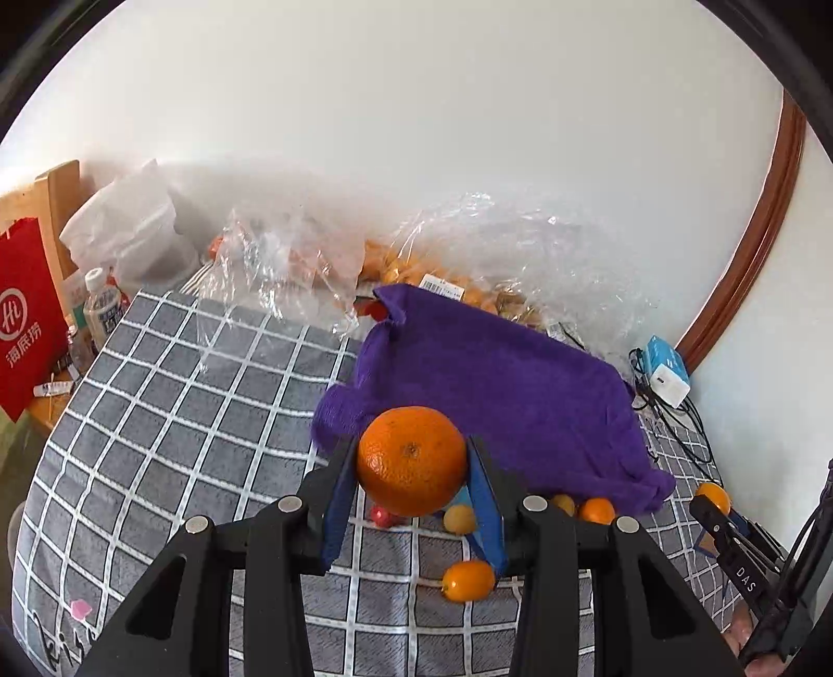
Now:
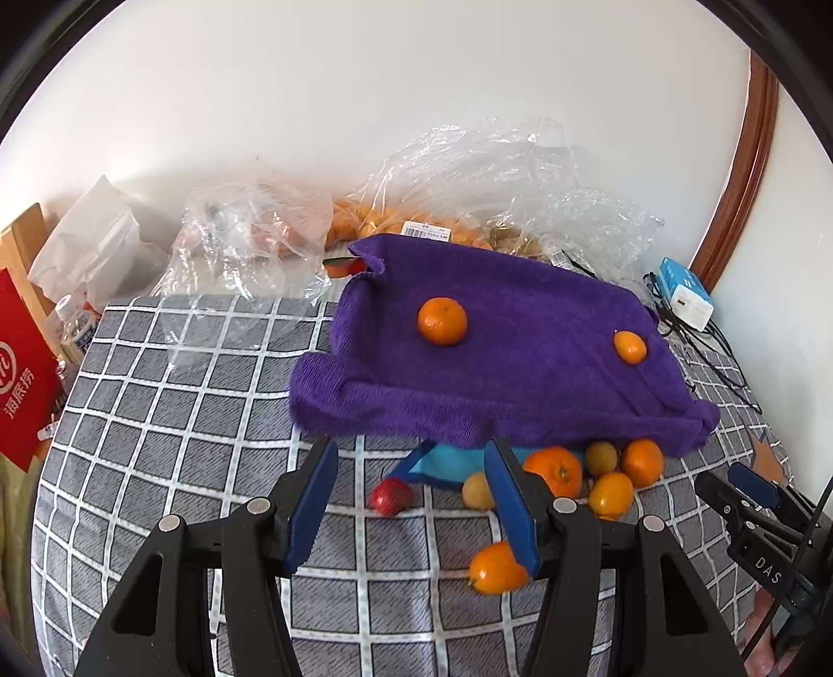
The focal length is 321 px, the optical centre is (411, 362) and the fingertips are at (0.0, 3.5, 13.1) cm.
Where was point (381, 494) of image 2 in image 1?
[380, 509]
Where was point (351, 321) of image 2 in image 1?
[373, 362]
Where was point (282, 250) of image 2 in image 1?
[316, 282]
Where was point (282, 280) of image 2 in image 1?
[312, 310]
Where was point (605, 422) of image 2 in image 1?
[570, 478]
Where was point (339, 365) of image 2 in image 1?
[360, 399]
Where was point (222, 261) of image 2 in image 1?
[261, 279]
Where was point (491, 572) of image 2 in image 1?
[461, 582]
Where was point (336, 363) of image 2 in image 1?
[357, 396]
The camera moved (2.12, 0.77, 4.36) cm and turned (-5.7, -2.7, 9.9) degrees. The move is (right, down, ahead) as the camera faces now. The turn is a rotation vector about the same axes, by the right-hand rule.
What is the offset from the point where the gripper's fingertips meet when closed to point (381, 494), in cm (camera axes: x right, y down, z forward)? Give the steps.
Match in image 1: (380, 509)
Lens distortion: small
With the camera's turn undone = (380, 509) rotated by (5.7, 2.7, -9.9) degrees = (418, 474)
Shift in x = 418 - 381 = 37 px
Pixels from centre = 418 - 411 = 7 px
Depth = (focal length * move right - pixels from centre * move ahead) / shift = (321 * 2.12 - 7 * 4.36) / 37 = (680.52 - 30.52) / 37 = 650 / 37 = 17.6 cm
Right of the camera: about -1.8 cm
Down from the camera: about 7.7 cm
Offset = (right, down, depth) - fingertips = (-1.8, 7.7, 17.6) - (0.0, 3.5, 13.1) = (-1.8, 4.2, 4.5) cm
If I closed now, would that point be between the fingertips? no
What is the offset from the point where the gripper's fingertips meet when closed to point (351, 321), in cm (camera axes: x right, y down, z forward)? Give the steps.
Match in image 1: (373, 362)
Lens distortion: small
With the camera's turn undone = (373, 362) rotated by (5.7, 2.7, -9.9) degrees = (386, 335)
Shift in x = 386 - 351 = 35 px
Pixels from centre = 386 - 411 = -25 px
Depth = (focal length * move right - pixels from centre * move ahead) / shift = (321 * 2.12 - (-25) * 4.36) / 35 = (680.52 - (-109)) / 35 = 789.52 / 35 = 22.6 cm
Right of the camera: about -4.4 cm
Down from the camera: about -2.9 cm
Offset = (right, down, depth) - fingertips = (-4.4, -2.9, 22.6) - (0.0, 3.5, 13.1) = (-4.4, -6.4, 9.5) cm
If I closed now, would that point be between the fingertips? no
